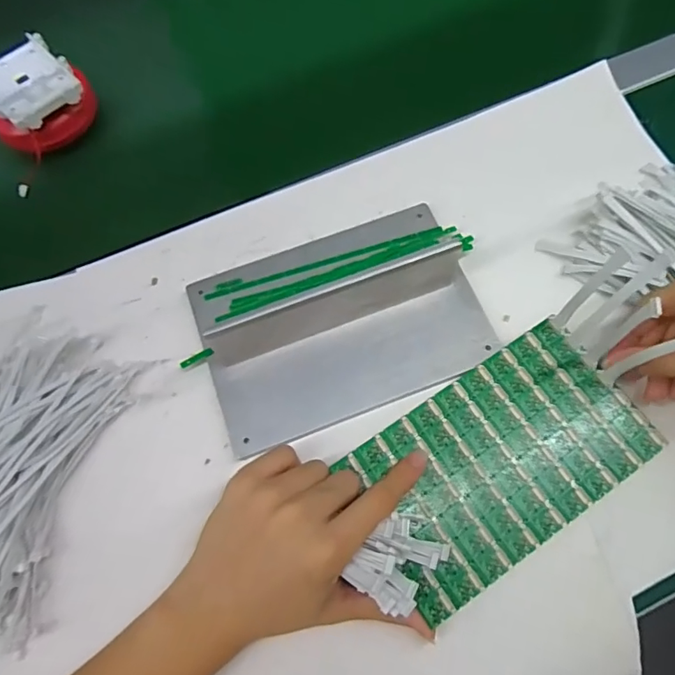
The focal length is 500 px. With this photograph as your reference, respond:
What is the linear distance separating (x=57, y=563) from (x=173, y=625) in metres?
0.103

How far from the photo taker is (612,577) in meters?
0.303

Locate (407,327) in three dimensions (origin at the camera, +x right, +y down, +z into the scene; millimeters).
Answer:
(52, -7, 364)

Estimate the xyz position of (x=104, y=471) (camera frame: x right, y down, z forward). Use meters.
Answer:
(-0.155, 0.090, 0.340)

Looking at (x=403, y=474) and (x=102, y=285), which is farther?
(x=102, y=285)

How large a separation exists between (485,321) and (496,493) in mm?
121

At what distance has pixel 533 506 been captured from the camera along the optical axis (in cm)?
30.9

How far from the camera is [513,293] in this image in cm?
38.3

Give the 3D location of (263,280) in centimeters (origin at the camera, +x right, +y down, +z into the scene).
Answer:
(-5.6, -4.3, 38.3)

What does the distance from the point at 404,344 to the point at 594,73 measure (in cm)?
31.0

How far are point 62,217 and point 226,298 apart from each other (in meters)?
0.196

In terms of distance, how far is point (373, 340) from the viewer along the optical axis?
357 mm

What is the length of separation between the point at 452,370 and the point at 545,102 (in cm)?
25.7

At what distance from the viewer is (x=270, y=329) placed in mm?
334

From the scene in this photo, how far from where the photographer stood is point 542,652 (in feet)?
1.005

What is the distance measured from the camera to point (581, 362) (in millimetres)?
341

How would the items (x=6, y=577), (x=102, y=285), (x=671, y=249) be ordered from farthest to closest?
1. (x=102, y=285)
2. (x=671, y=249)
3. (x=6, y=577)

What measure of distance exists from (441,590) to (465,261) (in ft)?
0.756

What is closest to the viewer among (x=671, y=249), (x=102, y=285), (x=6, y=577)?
(x=6, y=577)

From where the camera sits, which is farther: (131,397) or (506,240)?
(506,240)

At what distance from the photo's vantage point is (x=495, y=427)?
32.8cm

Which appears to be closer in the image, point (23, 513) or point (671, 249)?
point (23, 513)

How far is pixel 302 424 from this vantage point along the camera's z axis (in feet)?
1.109
